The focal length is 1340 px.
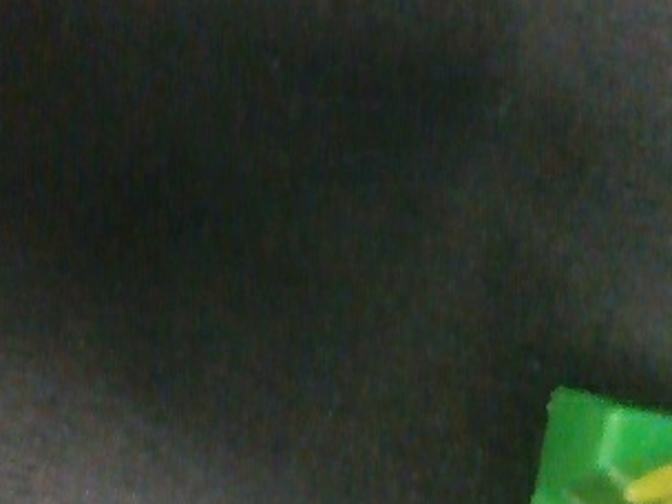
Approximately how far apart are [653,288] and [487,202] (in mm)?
23

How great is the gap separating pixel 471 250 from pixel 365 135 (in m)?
0.019

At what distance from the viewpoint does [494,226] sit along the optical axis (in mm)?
165

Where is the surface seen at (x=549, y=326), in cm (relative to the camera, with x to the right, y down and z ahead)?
(2.6, 0.9, 16.4)

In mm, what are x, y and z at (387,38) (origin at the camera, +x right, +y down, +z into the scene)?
(6, -26, 166)

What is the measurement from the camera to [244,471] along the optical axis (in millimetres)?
165

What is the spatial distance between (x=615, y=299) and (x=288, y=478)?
46 mm

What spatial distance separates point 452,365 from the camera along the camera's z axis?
0.539ft

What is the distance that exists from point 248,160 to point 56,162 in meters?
0.024

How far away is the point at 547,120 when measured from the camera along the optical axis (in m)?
0.165

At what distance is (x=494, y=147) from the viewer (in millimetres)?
165

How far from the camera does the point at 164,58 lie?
166 millimetres

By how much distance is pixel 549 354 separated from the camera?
0.164 metres

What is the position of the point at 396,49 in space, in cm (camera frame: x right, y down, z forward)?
(0.7, -2.5, 16.6)

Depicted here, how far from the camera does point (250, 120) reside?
0.166m

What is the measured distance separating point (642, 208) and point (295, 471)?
0.175ft

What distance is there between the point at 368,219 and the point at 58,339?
1.61 inches

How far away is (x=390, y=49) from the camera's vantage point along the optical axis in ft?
0.543
